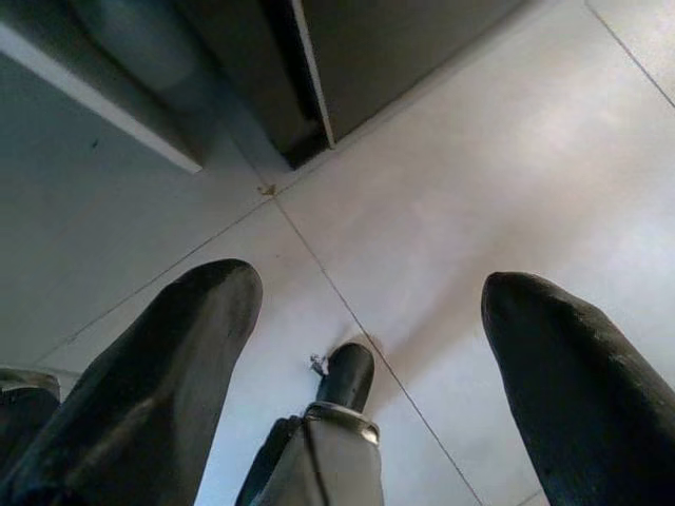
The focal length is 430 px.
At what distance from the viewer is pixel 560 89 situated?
0.626 m

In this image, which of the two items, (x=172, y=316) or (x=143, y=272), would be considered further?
(x=143, y=272)

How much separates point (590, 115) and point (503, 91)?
12.9 centimetres

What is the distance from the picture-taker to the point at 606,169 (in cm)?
60.8

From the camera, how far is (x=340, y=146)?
0.637 metres

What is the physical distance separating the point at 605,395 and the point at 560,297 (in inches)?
0.88

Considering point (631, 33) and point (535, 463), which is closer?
point (535, 463)

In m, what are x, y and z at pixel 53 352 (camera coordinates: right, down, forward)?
(-0.451, 0.167, 0.677)

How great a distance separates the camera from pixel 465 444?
588mm

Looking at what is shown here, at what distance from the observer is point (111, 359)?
6.1cm

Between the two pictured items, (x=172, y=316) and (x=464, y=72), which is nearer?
(x=172, y=316)

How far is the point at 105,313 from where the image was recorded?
66.7 centimetres

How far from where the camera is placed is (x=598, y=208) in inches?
23.72

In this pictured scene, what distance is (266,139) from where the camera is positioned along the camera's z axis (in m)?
0.650

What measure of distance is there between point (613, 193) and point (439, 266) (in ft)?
0.876

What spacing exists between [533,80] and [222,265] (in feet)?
2.206

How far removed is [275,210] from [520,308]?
57.9 centimetres

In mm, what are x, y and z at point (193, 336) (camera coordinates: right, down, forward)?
(-23, 14, 68)

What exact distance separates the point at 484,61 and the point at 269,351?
1.760 feet

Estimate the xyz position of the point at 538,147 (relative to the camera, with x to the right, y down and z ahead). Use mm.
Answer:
(293, -146, 618)

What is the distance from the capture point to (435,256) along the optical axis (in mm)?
614
